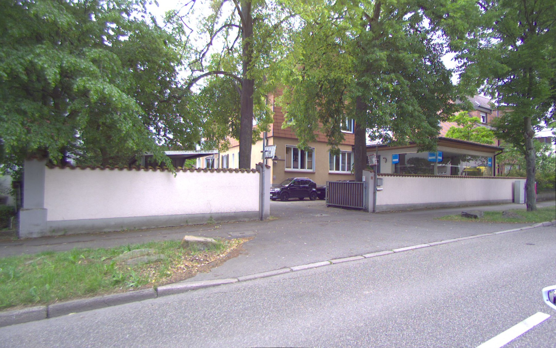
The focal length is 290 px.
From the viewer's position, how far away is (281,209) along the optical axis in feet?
41.9

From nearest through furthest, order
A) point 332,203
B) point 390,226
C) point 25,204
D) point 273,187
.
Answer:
point 25,204, point 390,226, point 332,203, point 273,187

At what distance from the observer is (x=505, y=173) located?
79.9 feet

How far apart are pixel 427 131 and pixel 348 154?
13.3 m

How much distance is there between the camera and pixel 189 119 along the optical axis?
38.9 feet

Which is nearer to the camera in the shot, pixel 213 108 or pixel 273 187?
pixel 213 108

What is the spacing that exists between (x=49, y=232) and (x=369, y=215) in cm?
1032

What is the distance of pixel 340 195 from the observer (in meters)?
14.5

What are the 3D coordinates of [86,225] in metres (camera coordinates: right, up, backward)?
(-5.20, -1.27, -7.65)

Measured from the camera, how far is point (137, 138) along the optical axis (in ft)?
25.4

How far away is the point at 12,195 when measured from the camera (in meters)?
7.16

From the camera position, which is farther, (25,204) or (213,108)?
(213,108)

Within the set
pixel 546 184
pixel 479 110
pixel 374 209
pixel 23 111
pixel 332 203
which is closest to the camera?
pixel 23 111

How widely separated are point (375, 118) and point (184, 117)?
8.24 m

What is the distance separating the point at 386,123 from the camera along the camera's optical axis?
11.0 m

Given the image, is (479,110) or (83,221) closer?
(83,221)

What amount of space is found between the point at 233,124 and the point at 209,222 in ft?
17.2

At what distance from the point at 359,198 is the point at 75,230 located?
10.9 m

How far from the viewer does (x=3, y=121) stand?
220 inches

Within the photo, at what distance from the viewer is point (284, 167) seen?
21938 millimetres

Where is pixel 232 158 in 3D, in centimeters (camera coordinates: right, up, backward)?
(-476, 170, -2836)

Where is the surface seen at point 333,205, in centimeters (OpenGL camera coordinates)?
(276, -146, -1480)

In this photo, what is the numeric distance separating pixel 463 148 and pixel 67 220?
80.2 ft
